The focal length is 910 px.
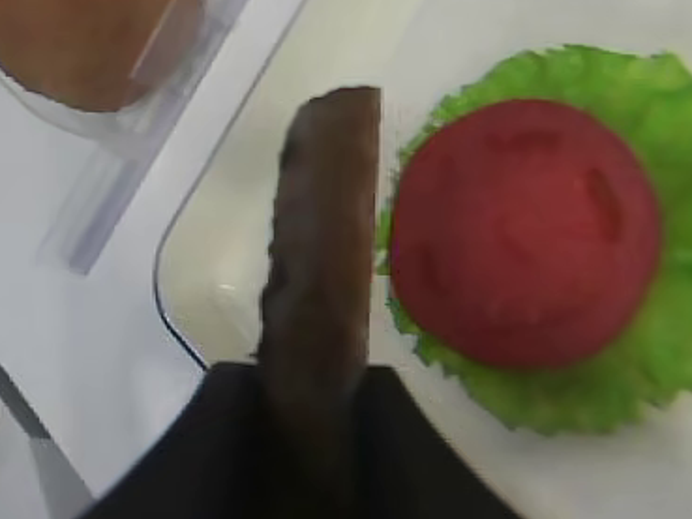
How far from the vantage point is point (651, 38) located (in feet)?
0.943

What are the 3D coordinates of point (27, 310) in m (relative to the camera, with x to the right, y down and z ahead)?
(-0.156, 0.025, 0.444)

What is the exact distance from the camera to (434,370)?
1.034 feet

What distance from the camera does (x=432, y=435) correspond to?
98mm

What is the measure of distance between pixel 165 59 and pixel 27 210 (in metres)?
0.123

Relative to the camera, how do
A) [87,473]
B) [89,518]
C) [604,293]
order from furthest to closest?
1. [87,473]
2. [604,293]
3. [89,518]

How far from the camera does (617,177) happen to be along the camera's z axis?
10.25 inches

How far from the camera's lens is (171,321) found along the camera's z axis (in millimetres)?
352

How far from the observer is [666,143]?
0.853 ft

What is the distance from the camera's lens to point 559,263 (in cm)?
26.6

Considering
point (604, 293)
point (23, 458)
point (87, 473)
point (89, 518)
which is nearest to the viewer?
point (89, 518)

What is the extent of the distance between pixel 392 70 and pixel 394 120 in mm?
20

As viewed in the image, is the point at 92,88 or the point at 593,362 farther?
the point at 92,88

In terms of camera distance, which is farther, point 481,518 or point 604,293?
point 604,293

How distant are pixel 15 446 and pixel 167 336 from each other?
13.2 centimetres

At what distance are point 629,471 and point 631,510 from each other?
0.011m

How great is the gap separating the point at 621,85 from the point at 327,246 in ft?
0.606

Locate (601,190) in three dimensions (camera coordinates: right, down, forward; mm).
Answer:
(72, -20, 263)

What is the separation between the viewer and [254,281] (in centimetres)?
36.7

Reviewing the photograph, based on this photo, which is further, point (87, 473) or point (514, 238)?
point (87, 473)

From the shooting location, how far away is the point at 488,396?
277 millimetres

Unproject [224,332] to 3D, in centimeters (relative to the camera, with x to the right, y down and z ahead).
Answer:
(-4.8, 2.9, 36.1)

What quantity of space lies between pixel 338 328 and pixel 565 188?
6.80 inches
